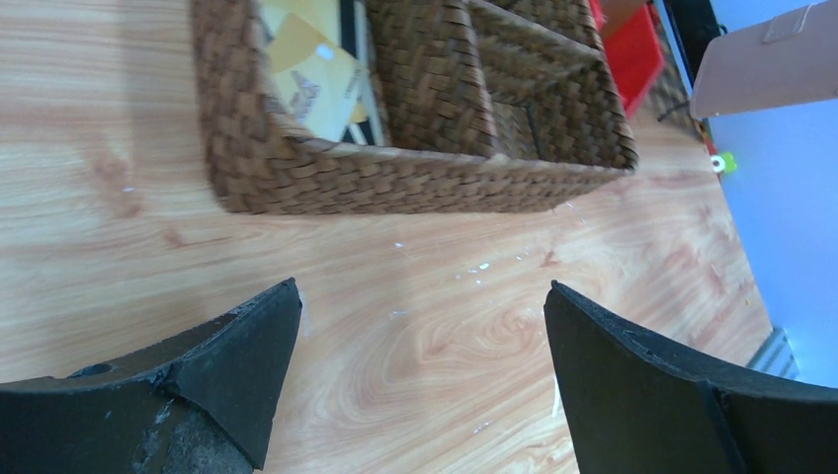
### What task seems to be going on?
Possibly reaching toward the woven basket, though it isn't certain.

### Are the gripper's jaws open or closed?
The gripper's jaws are open, with a wide gap between them.

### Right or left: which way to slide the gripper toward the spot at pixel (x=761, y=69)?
right

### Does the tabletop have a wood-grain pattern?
Yes, it does.

